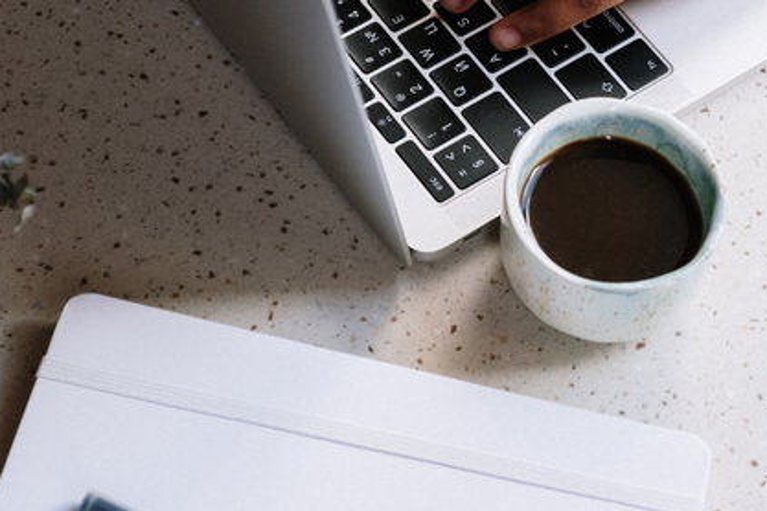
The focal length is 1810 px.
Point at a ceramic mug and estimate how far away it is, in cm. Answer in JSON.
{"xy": [595, 295], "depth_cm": 50.6}
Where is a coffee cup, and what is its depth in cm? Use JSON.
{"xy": [609, 217], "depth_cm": 52.2}
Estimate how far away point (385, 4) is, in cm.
59.1
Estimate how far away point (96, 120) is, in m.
0.587
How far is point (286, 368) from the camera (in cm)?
53.0
